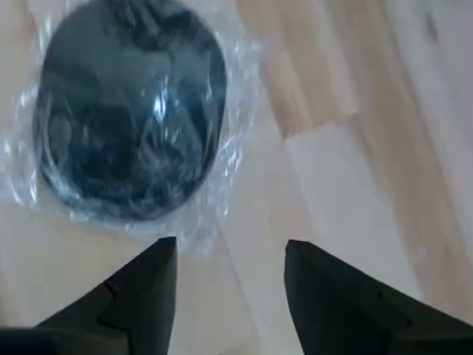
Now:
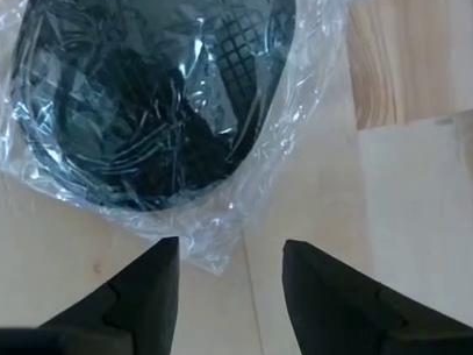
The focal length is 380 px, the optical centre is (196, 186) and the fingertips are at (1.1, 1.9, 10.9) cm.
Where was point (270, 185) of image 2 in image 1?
[231, 187]
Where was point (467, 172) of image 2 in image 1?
[364, 160]
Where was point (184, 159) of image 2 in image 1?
[168, 178]
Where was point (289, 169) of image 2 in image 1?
[242, 174]
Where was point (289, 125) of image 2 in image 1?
[236, 142]
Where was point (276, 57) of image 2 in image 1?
[218, 98]
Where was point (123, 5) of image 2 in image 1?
[110, 77]
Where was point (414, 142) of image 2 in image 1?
[323, 143]
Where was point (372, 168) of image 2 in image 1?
[299, 164]
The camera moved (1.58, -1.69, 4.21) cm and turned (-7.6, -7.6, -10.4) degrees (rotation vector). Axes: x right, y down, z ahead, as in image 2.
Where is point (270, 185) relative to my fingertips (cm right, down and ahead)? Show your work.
In image 1: (231, 187)
Lens distortion: small
Corrected for the turn = (231, 187) rotated by (7.6, 7.6, 10.4) degrees = (287, 147)
Disparity in y = 147 - 185 = -38 px
Pixels from centre = 147 - 186 = -39 px
Depth = (focal length · move down - pixels from centre · move ahead) / disparity = (380 · (-1.69) - (-39) · 4.21) / (-38) = (-642.2 - (-164.19)) / (-38) = -478.01 / (-38) = 12.6 cm
Right of the camera = (x - centre x) · depth / focal length = (270 - 196) · 12.6 / 380 = 2.5 cm
Down from the camera = (y - centre y) · depth / focal length = (185 - 186) · 12.6 / 380 = 0.0 cm
From the fingertips = (right, down, depth) - fingertips = (2.5, 0.0, 12.6) - (1.1, 1.9, 10.9) = (1.4, -1.9, 1.7) cm
Between the fingers? no
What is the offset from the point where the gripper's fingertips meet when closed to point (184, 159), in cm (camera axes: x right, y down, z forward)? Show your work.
In image 1: (168, 178)
Lens distortion: small
Corrected for the turn = (168, 178) rotated by (7.6, 7.6, 10.4) degrees = (225, 127)
Disparity in x = 225 - 184 = 41 px
Pixels from centre = 225 - 196 = 29 px
Depth = (focal length · move right - pixels from centre · move ahead) / disparity = (380 · 1.58 - 29 · 4.21) / 41 = (600.4 - 122.09) / 41 = 478.31 / 41 = 11.7 cm
Right of the camera = (x - centre x) · depth / focal length = (184 - 196) · 11.7 / 380 = -0.4 cm
Down from the camera = (y - centre y) · depth / focal length = (159 - 186) · 11.7 / 380 = -0.8 cm
From the fingertips = (right, down, depth) - fingertips = (-0.4, -0.8, 11.7) - (1.1, 1.9, 10.9) = (-1.5, -2.7, 0.8) cm
Between the fingers? no
